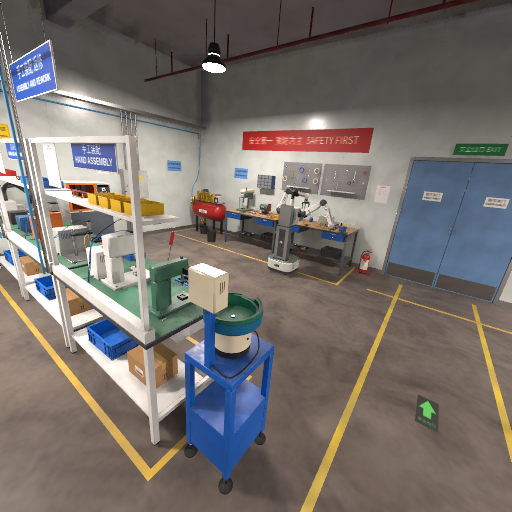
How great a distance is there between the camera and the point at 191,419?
4.767ft

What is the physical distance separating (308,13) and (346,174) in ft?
8.353

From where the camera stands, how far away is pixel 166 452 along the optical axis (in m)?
1.563

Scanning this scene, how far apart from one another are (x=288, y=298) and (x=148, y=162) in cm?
469.9

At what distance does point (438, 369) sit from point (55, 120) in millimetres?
6636

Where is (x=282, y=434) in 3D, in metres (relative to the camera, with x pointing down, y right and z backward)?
(1.246, 0.185, -1.726)

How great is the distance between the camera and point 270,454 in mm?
1598

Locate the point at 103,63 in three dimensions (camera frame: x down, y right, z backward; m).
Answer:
(-3.641, -2.884, -4.676)

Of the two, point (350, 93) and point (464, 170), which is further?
point (350, 93)

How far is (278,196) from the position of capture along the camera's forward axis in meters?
5.845

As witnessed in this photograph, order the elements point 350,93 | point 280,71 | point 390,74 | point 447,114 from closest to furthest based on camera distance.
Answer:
point 447,114 → point 390,74 → point 350,93 → point 280,71

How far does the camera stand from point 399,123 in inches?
164.73

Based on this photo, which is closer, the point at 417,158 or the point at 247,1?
the point at 247,1

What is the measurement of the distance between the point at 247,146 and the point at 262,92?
3.803ft

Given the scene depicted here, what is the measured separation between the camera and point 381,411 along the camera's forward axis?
1.958 meters

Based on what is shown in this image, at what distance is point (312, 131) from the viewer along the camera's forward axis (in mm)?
5052

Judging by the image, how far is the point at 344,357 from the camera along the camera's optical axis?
2518 millimetres

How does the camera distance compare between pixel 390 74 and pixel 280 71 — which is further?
pixel 280 71

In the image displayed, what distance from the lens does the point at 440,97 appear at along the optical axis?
381.4 centimetres

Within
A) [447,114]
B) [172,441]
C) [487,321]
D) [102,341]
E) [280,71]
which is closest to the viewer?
[172,441]

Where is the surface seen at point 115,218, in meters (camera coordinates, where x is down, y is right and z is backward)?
(-0.842, -3.157, -5.555)

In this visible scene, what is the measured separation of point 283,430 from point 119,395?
1.274 meters

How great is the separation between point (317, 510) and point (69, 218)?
521.0 cm
